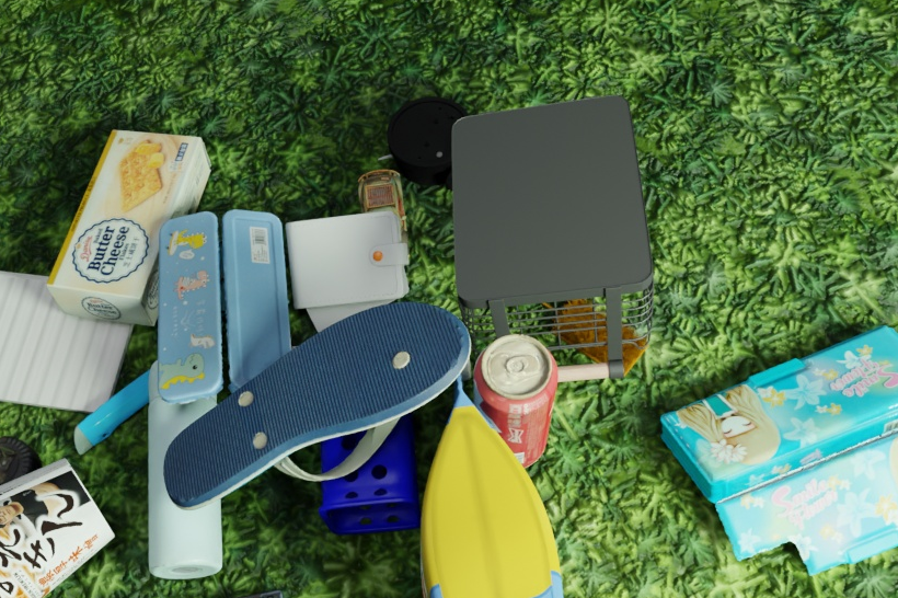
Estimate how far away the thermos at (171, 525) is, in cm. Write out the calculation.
Edges: (156, 361), (160, 578)
Physical size across the view ~ 20.1 cm
Apparent size = sqrt((160 - 156)**2 + (578 - 361)**2) = 217 px
Focal length ~ 1000 px
Distance from the camera = focal length * physical size / apparent size = 1000 * 20.1 / 217 = 92.6 cm
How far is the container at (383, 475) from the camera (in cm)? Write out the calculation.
Edges: (406, 415), (406, 529)
Physical size across the view ~ 10.3 cm
Apparent size = 529 - 415 = 114 px
Distance from the camera = focal length * physical size / apparent size = 1000 * 10.3 / 114 = 90.4 cm
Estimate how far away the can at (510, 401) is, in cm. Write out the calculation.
Edges: (540, 341), (517, 458)
Physical size across the view ~ 10.1 cm
Apparent size = sqrt((540 - 517)**2 + (458 - 341)**2) = 119 px
Distance from the camera = focal length * physical size / apparent size = 1000 * 10.1 / 119 = 84.9 cm
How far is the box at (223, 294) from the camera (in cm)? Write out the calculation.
Edges: (232, 210), (232, 391)
Physical size across the view ~ 17.1 cm
Apparent size = 391 - 210 = 181 px
Distance from the camera = focal length * physical size / apparent size = 1000 * 17.1 / 181 = 94.5 cm
